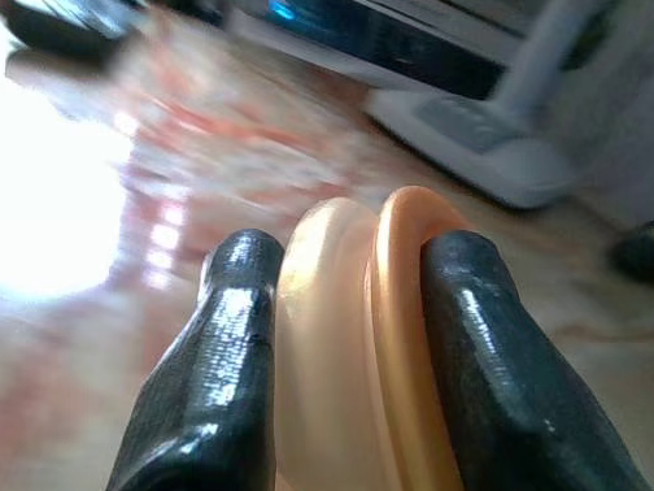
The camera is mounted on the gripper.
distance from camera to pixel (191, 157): 14.0 inches
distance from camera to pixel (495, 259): 3.2 inches
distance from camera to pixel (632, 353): 15.5 inches
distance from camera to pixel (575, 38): 23.3 inches
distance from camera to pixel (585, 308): 16.8 inches
